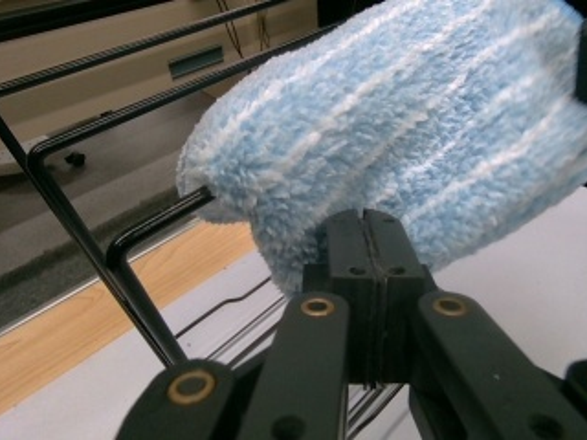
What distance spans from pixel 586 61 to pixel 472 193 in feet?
0.171

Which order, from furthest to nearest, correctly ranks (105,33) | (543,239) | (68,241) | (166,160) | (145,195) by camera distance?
(166,160)
(145,195)
(68,241)
(105,33)
(543,239)

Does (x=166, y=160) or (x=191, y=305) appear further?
(x=166, y=160)

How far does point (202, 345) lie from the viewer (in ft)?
1.177

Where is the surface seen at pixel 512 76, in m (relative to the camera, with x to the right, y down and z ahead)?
(0.060, -0.039, 0.104)

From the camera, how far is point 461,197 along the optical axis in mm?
105

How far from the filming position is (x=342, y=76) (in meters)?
0.099

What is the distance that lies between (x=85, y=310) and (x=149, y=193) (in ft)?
3.733

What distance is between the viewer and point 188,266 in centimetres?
45.1

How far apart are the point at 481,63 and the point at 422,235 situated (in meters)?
0.049

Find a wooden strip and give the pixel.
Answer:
[41, 345]

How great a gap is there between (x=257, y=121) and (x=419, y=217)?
1.89 inches

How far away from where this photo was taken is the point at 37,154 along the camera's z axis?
0.116 metres

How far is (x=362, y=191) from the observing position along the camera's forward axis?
103mm

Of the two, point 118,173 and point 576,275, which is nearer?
point 576,275

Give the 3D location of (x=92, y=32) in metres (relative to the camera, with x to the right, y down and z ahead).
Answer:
(-0.570, -0.536, 1.168)

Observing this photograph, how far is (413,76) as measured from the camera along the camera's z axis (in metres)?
0.102

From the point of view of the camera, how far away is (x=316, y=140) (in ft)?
0.315
